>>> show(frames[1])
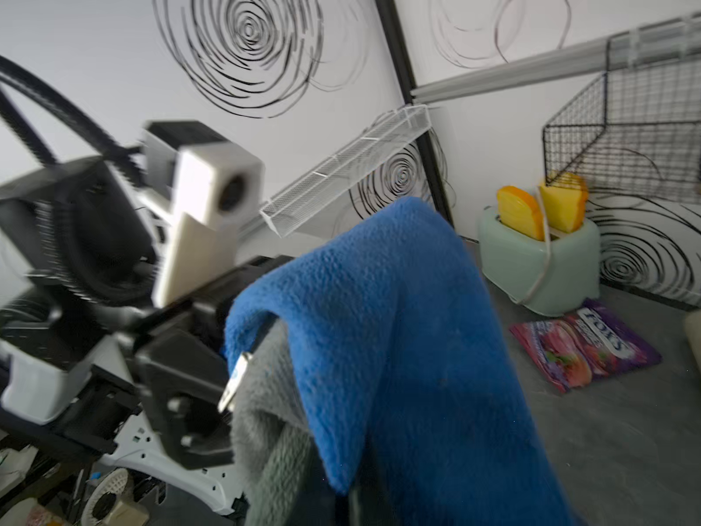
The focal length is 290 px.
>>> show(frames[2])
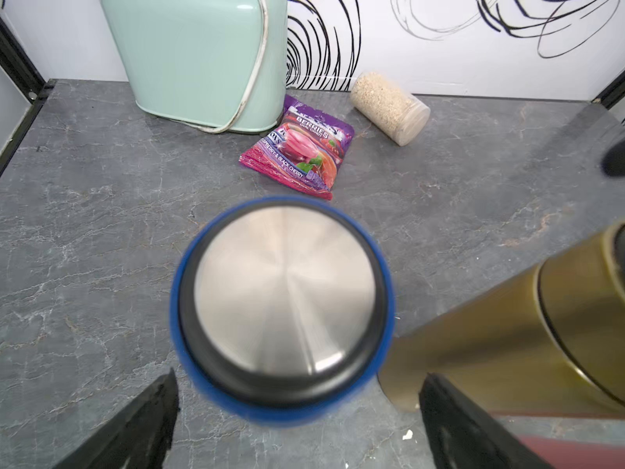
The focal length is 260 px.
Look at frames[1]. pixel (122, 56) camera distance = 19.0 inches.
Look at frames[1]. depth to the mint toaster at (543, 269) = 21.2 inches.
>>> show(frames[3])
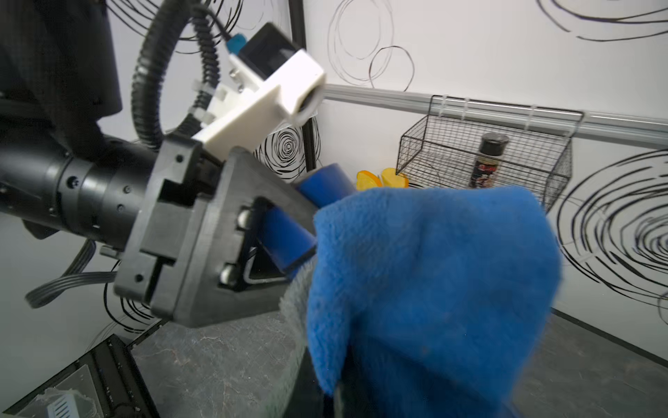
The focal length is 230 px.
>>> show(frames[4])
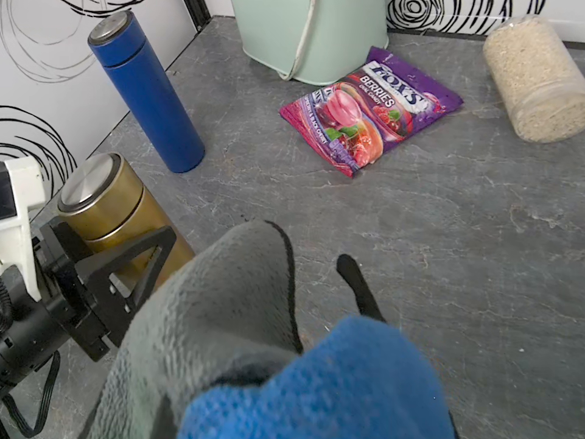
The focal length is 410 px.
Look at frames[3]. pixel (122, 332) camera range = 23.3 inches.
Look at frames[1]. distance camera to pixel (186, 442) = 5.2 inches.
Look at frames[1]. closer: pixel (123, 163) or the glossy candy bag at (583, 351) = Pixel (123, 163).
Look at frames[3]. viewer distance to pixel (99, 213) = 4.5 inches.
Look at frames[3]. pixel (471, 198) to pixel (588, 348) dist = 29.0 inches.
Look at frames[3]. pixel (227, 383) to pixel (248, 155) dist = 22.3 inches.
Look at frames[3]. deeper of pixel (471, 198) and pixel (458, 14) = Pixel (458, 14).
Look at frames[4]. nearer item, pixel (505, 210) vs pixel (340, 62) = Pixel (505, 210).
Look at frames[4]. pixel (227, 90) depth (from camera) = 26.0 inches.
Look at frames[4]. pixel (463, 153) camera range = 19.7 inches.
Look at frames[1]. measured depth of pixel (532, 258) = 21.8 inches.
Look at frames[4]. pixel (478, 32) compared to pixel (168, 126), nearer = Pixel (168, 126).
